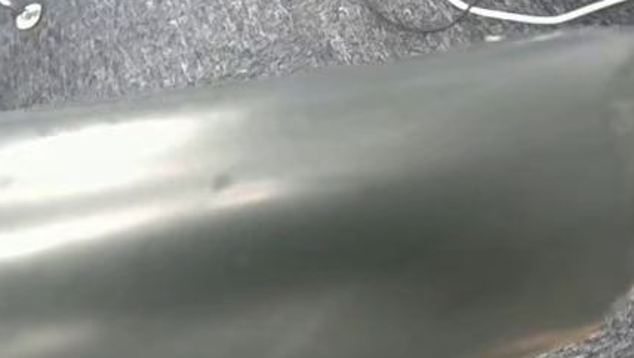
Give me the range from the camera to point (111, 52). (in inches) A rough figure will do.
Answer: 40 inches
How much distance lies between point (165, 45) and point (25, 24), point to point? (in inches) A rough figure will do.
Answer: 12 inches
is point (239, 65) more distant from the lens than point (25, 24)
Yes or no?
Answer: No
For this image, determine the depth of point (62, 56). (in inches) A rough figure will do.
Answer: 42 inches
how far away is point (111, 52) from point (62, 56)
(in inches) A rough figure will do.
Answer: 4 inches
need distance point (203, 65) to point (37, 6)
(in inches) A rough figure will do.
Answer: 16 inches
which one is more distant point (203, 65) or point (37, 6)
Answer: Point (37, 6)
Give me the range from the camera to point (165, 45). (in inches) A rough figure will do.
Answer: 39 inches
